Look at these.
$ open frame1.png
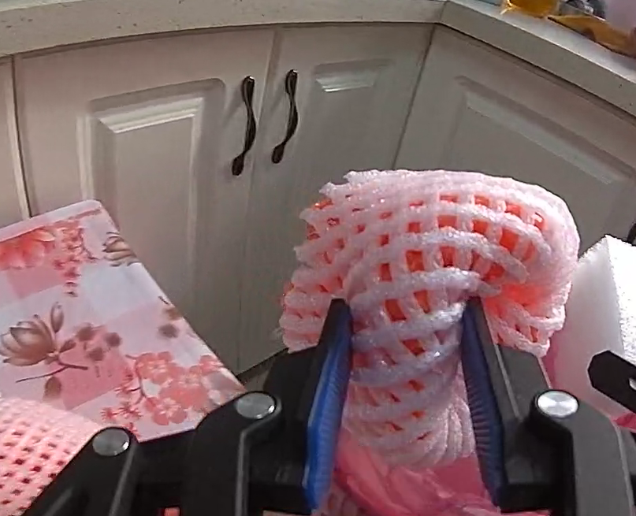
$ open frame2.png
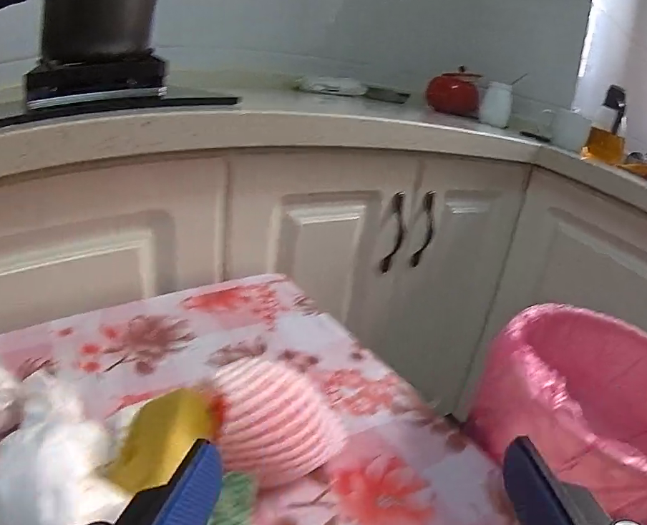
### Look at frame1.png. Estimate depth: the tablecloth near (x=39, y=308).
34.3 cm

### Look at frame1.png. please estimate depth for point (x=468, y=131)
71.0 cm

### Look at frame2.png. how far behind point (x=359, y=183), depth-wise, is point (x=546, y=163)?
14.5 cm

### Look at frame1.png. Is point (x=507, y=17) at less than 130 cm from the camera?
Yes

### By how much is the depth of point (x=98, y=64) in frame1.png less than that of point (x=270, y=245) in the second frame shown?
17.1 cm

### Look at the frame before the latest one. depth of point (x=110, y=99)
42.8 cm

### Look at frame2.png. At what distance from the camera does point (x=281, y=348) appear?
41.5 cm

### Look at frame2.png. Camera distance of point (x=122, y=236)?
45.0 cm

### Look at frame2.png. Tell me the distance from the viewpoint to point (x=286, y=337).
43.3 cm

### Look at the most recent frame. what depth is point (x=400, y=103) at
112.4 cm

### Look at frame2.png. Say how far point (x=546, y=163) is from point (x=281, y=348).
62.2 cm

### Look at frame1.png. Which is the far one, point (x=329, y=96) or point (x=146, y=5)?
Point (x=329, y=96)

